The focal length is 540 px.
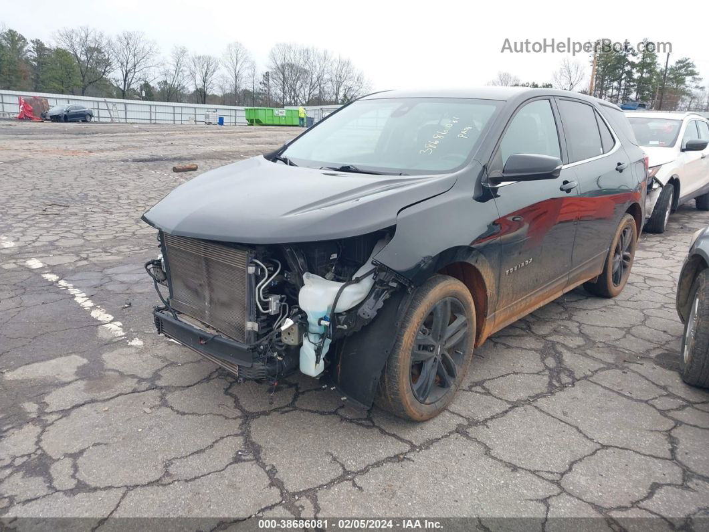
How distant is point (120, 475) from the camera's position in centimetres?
254

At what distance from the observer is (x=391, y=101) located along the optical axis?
4.07m

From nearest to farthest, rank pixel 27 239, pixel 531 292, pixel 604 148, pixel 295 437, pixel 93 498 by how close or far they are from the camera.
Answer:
pixel 93 498
pixel 295 437
pixel 531 292
pixel 604 148
pixel 27 239

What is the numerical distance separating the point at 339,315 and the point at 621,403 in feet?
6.44

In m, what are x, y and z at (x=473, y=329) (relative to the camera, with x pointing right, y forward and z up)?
(0.72, 3.23, -0.38)

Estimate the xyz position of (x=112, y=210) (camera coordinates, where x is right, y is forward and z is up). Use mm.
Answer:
(-3836, 8555, 881)

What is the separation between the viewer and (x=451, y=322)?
3105 mm

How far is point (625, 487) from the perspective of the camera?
2557mm

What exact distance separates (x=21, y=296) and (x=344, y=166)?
333cm

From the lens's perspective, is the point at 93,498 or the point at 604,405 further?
the point at 604,405

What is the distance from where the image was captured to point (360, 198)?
2725mm

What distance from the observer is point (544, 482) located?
8.44ft

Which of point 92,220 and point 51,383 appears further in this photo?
point 92,220

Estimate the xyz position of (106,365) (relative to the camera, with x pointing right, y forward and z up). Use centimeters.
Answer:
(-167, 362, -67)

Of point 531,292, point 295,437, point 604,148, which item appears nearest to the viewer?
point 295,437

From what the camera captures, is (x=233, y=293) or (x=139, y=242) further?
(x=139, y=242)

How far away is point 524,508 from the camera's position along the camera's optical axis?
240 cm

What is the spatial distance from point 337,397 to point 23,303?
10.2 ft

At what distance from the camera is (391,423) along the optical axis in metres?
3.03

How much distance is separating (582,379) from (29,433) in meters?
3.35

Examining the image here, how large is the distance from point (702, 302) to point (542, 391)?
1.13 metres

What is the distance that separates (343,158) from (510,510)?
7.58 feet

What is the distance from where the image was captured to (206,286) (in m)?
2.93
